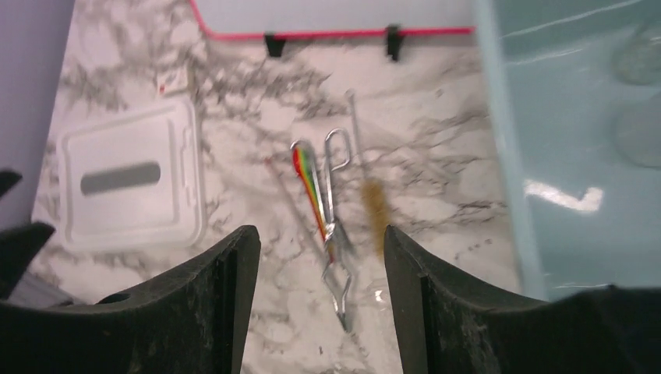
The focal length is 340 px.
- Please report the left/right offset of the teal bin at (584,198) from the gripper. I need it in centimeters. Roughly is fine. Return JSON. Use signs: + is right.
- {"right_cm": 24}
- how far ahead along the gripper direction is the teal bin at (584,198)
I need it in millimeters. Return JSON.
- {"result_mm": 115}
